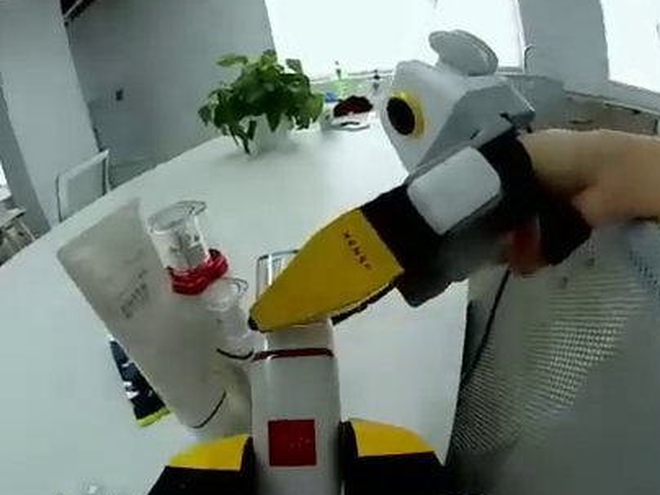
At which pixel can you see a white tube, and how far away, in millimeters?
[138,306], 163 millimeters

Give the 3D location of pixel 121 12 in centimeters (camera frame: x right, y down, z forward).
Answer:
(-187.4, -228.6, 225.1)

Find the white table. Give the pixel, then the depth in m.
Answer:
(12, 399), 0.259 m

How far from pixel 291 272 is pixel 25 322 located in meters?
0.597

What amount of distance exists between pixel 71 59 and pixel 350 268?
3.301 metres

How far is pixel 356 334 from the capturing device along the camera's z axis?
316 mm

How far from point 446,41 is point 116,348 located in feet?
1.378

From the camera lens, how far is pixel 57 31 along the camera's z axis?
178.3 centimetres

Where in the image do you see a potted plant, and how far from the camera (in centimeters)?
[260,95], 91.3 centimeters

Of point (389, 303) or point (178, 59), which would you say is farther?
point (178, 59)

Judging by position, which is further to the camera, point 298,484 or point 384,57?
point 384,57

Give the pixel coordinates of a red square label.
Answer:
(293,443)

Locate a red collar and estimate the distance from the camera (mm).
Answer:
(195, 276), 202 mm

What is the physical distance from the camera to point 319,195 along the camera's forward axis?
25.31 inches

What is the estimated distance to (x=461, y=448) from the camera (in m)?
0.207

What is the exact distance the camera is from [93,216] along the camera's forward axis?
0.840 metres

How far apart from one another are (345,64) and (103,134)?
2.587 meters

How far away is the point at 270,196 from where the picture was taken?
26.81 inches

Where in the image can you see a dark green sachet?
(138, 383)

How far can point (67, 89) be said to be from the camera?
2.036 metres

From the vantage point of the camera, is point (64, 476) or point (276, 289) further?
point (64, 476)

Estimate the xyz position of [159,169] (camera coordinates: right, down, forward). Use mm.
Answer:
(-664, -319, 1219)

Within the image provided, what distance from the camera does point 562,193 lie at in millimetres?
140
